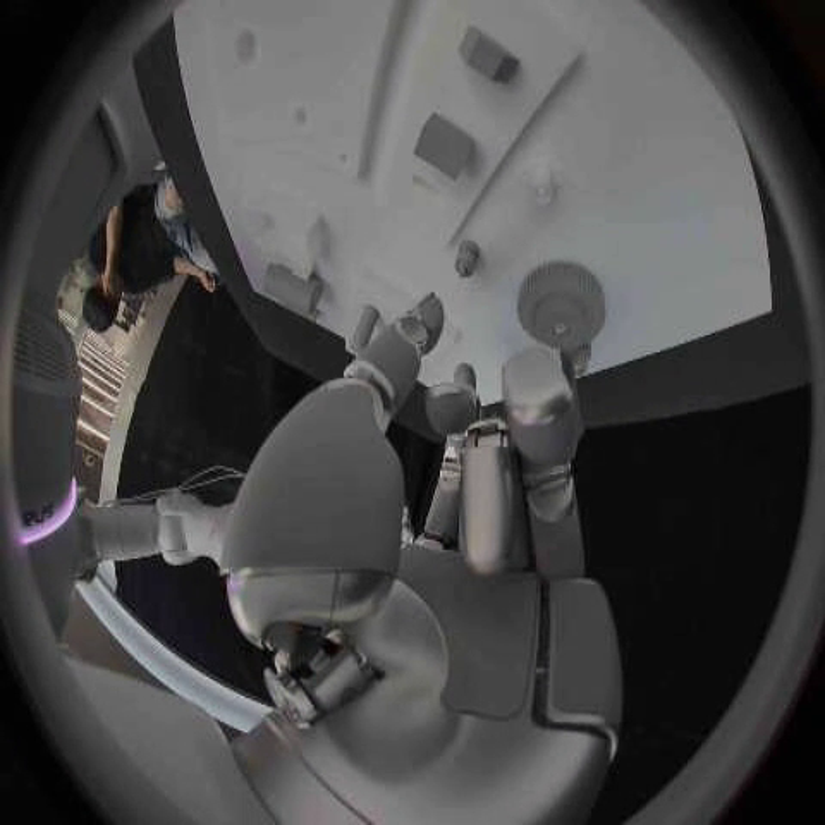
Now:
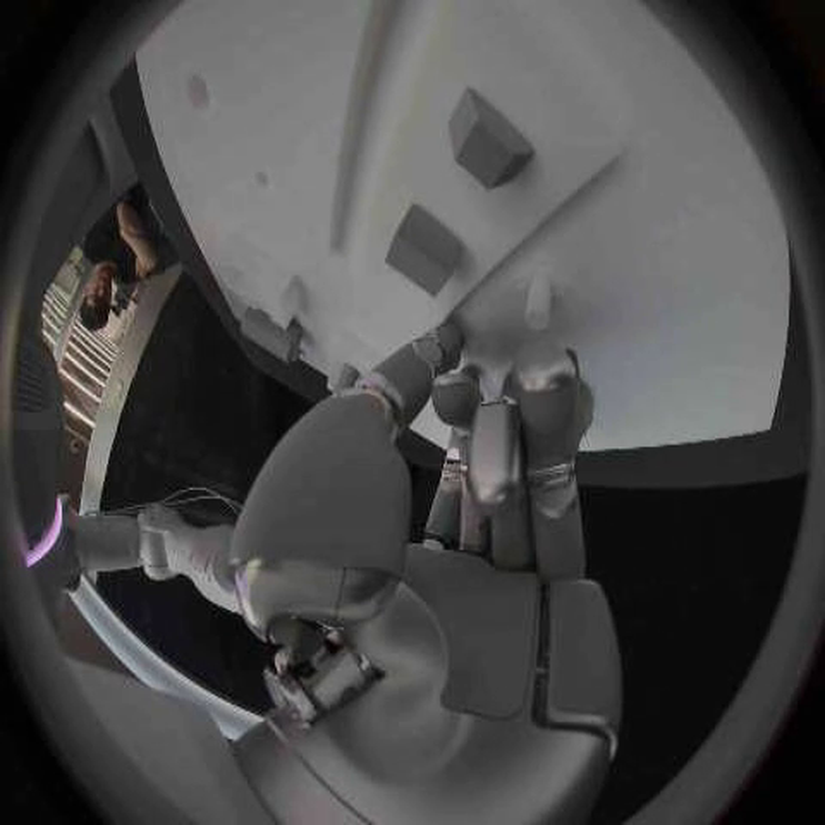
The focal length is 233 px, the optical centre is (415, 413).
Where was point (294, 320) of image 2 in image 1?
[315, 271]
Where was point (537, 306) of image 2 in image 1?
[539, 186]
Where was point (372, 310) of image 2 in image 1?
[393, 235]
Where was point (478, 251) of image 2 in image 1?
[487, 147]
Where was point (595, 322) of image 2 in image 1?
[592, 207]
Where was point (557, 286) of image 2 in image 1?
[556, 174]
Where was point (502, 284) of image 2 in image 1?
[509, 183]
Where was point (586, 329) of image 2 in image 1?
[586, 216]
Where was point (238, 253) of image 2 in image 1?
[265, 199]
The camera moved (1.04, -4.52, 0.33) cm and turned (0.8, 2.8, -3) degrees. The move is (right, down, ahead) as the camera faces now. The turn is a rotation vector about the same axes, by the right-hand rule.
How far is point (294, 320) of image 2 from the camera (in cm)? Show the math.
Match in image 1: (315, 271)
Lens distortion: too large to triangulate
Estimated depth: about 20.1 cm
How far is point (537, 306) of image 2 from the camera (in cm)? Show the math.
Match in image 1: (539, 186)
Lens distortion: too large to triangulate
Estimated depth: about 7.6 cm
